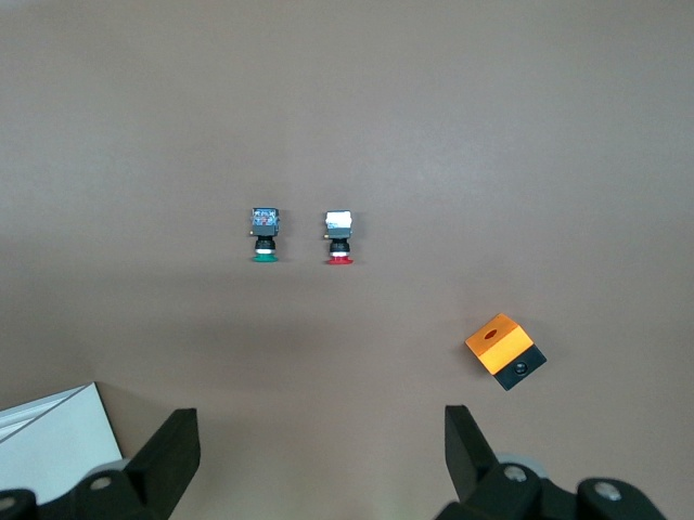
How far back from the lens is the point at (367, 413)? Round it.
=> It's roughly 67 cm from the lens.
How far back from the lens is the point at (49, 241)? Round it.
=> It's roughly 65 cm from the lens.
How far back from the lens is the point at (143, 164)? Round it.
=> It's roughly 63 cm from the lens.
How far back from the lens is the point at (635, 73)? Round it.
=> It's roughly 59 cm from the lens.
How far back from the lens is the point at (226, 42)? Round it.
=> It's roughly 60 cm from the lens.
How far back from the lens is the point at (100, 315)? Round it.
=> It's roughly 66 cm from the lens.
